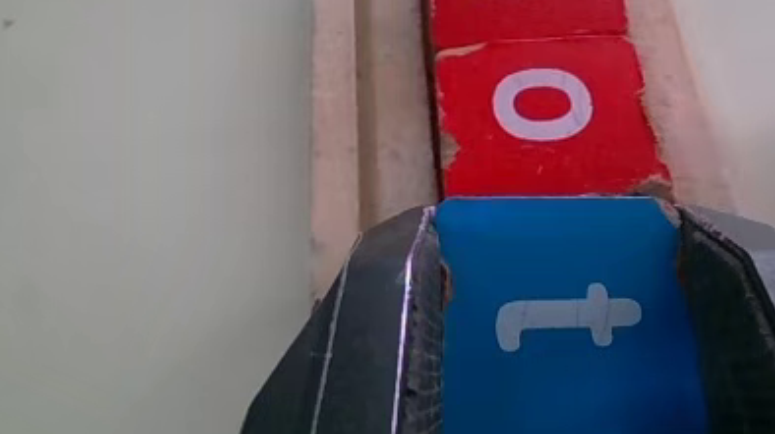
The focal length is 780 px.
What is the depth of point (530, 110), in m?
0.110
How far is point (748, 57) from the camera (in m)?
0.132
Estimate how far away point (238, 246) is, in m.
0.113
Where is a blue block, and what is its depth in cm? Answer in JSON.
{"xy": [545, 385], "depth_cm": 8.6}
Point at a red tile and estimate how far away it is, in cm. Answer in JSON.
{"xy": [541, 116], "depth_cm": 11.0}
